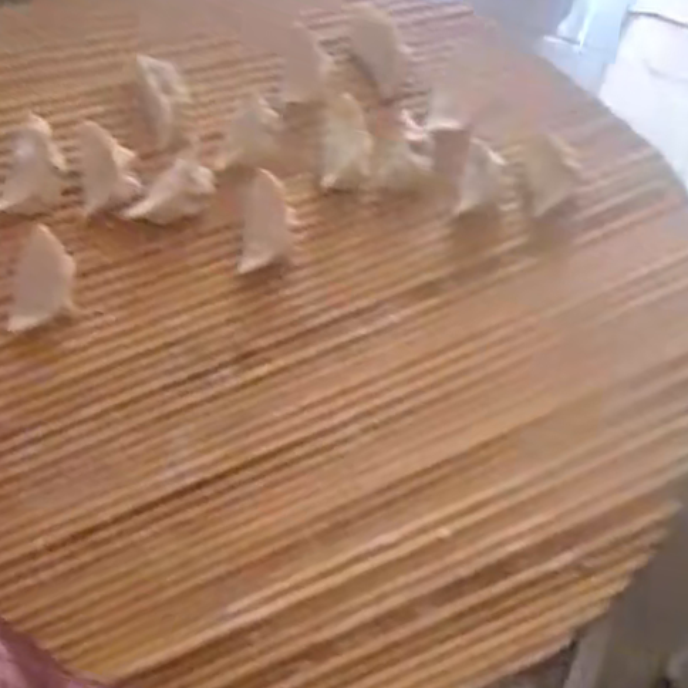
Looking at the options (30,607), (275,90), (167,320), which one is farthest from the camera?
(275,90)

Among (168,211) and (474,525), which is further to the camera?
(168,211)

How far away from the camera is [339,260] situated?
1.961 ft

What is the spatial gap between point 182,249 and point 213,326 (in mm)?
54

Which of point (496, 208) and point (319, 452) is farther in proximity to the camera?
point (496, 208)

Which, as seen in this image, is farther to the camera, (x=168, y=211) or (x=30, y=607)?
(x=168, y=211)

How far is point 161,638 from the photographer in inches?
20.08

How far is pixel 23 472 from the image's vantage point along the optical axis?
0.529 meters

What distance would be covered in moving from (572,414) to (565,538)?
77 mm

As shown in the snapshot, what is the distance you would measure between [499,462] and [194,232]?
237mm

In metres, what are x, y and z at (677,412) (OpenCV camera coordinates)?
(0.201, 0.042, 0.558)

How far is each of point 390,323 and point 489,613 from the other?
185 millimetres

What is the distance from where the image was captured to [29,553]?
1.689 ft

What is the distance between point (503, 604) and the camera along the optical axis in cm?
51.7

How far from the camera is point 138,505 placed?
0.535m

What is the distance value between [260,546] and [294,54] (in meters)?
0.334

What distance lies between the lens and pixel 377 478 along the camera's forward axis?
0.546 meters

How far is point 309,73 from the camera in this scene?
2.106 ft

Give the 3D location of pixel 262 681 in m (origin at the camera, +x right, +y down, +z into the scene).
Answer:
(-0.045, 0.187, 0.507)

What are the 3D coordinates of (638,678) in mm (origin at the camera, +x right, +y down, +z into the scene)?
(166, 188, 512)

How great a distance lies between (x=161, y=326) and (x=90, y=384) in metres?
0.055

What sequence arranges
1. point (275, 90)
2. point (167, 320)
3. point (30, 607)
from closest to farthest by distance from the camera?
point (30, 607), point (167, 320), point (275, 90)

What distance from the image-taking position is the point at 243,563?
1.731 ft
